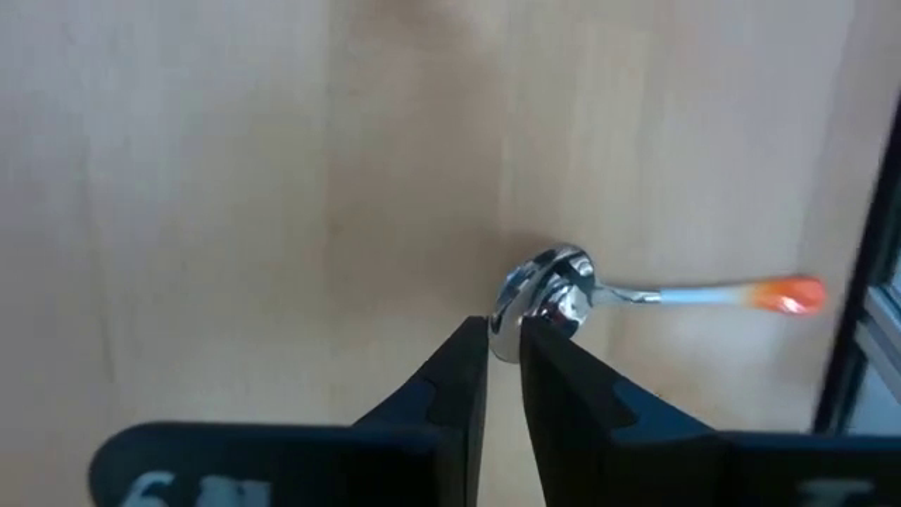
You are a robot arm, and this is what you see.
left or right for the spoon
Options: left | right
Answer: right
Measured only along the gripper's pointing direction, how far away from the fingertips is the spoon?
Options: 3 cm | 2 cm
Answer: 3 cm
